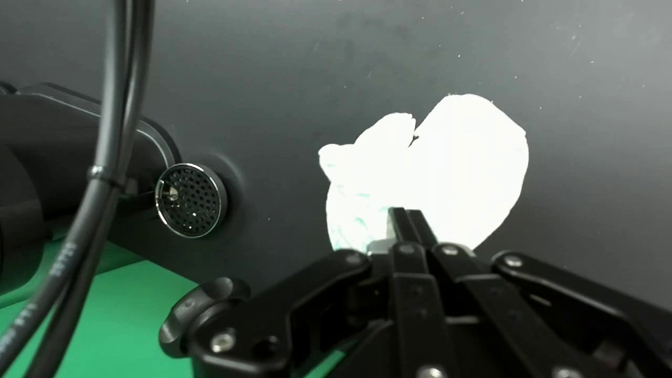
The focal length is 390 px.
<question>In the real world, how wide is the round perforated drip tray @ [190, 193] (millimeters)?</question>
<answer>About 91 millimeters</answer>
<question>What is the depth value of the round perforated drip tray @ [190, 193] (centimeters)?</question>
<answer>About 46 centimeters</answer>
